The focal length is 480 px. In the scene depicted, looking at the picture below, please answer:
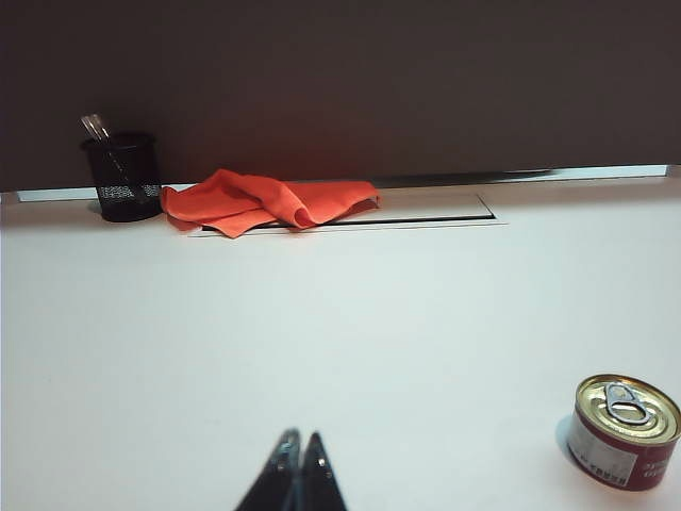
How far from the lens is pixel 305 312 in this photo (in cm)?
44.1

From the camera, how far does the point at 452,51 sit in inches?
25.06

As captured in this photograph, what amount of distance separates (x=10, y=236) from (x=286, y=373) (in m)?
0.480

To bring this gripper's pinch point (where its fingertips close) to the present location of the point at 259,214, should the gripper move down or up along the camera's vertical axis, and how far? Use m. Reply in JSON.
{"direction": "up", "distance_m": 0.094}

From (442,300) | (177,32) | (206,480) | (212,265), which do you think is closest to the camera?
(206,480)

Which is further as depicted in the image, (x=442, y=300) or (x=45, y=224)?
(x=45, y=224)

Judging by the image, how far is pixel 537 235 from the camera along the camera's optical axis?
0.567 meters

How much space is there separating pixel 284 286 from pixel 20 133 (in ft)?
1.594

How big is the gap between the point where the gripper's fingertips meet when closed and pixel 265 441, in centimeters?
23.4

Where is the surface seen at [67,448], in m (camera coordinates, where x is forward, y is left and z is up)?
(0.310, 0.181, -0.123)

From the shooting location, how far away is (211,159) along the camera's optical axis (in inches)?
27.72

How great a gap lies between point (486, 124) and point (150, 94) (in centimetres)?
46.5

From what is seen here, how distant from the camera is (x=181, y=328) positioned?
426mm

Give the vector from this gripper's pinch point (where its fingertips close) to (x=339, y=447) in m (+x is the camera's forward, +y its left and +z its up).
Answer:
(0.208, -0.003, -0.081)

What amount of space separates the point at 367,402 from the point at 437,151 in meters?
0.463

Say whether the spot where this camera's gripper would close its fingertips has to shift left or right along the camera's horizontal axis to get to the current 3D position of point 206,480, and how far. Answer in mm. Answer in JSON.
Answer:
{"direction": "left", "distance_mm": 74}

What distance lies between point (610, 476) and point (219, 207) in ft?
1.769

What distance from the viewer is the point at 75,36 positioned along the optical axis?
0.618 metres

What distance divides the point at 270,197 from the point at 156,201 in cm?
17.0

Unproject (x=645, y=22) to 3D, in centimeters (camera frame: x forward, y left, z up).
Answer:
(62.4, -38.2, 30.2)

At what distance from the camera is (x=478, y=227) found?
59.5 cm

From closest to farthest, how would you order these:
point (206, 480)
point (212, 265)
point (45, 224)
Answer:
point (206, 480), point (212, 265), point (45, 224)

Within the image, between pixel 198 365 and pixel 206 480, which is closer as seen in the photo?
pixel 206 480

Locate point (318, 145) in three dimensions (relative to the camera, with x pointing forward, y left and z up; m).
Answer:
(0.697, 0.045, 0.161)

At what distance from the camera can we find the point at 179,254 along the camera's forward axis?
0.558 metres

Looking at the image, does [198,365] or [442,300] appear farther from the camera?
[442,300]

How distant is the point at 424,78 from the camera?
652 mm
